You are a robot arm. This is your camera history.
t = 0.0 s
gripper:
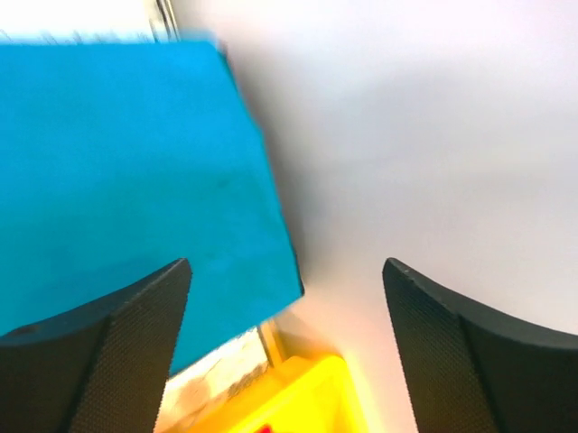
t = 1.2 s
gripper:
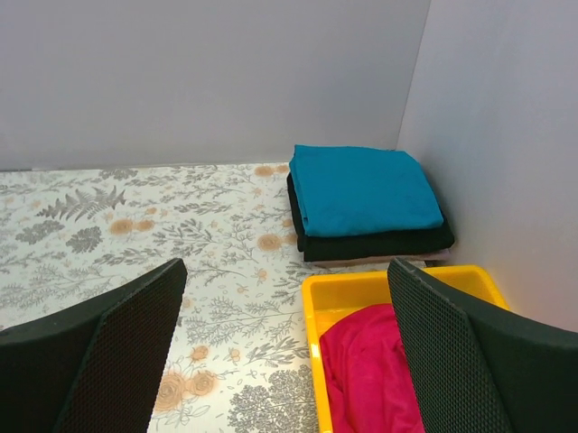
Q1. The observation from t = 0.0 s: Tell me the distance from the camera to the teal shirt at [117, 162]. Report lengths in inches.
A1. 7.9 in.

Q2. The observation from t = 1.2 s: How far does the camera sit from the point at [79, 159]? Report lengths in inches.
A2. 30.0 in.

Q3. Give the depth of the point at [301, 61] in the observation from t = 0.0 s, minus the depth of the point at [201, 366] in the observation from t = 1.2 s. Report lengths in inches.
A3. -7.7 in.

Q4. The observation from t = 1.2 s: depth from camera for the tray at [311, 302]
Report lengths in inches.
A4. 17.0 in.

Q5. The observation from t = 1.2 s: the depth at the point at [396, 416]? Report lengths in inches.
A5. 14.1 in.

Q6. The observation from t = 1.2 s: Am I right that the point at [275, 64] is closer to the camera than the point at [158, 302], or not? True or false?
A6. False.

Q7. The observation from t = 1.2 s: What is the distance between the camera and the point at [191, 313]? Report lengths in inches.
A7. 19.4 in.

